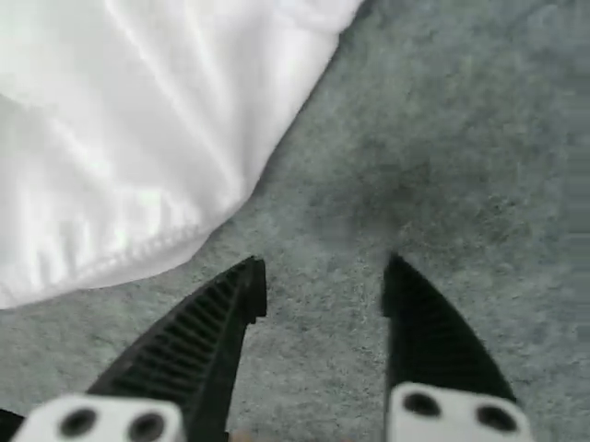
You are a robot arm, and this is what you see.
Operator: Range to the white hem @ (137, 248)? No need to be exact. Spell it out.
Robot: Fifteen centimetres.
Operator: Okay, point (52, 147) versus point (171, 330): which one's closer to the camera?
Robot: Point (171, 330).
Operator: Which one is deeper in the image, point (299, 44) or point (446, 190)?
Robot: Point (446, 190).
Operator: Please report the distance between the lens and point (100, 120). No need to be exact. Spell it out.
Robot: Twelve centimetres.
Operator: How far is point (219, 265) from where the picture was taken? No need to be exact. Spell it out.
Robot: Fifteen centimetres.
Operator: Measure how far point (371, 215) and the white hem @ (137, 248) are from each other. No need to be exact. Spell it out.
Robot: Eight centimetres.
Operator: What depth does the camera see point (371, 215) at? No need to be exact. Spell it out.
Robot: Thirteen centimetres.
